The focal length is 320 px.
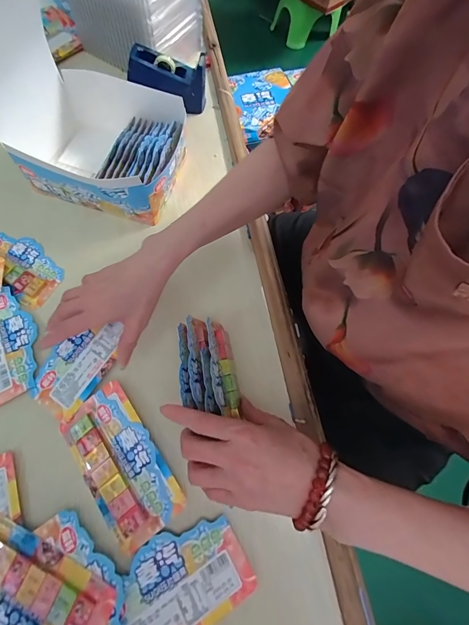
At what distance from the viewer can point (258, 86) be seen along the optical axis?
0.587 metres

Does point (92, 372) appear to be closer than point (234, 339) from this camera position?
Yes

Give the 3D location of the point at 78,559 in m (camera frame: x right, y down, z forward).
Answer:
(-0.150, 0.223, 0.328)

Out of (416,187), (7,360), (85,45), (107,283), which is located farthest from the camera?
(85,45)

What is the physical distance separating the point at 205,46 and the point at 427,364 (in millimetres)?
698

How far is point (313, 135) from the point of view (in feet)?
0.851

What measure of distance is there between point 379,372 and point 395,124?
192 millimetres

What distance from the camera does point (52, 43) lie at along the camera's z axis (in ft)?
1.647

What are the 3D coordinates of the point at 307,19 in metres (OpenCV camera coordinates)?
(0.355, -1.442, 1.381)

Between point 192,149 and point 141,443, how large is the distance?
43.2 cm

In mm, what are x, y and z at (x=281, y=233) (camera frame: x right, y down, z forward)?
(76, -143, 543)

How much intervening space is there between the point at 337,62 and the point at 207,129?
0.360 meters

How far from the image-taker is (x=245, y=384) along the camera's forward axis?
16.18 inches

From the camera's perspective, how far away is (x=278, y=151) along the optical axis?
0.330m

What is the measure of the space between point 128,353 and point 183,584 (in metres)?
0.215

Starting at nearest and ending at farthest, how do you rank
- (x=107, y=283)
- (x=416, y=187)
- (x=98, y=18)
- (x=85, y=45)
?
1. (x=416, y=187)
2. (x=107, y=283)
3. (x=98, y=18)
4. (x=85, y=45)

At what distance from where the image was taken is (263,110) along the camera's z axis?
570 millimetres

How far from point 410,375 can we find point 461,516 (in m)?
0.108

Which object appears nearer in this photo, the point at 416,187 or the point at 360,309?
the point at 416,187

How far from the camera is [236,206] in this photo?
13.50 inches

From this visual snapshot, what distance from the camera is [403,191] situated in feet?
0.673

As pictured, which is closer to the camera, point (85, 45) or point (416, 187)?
point (416, 187)

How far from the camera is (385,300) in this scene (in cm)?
27.6
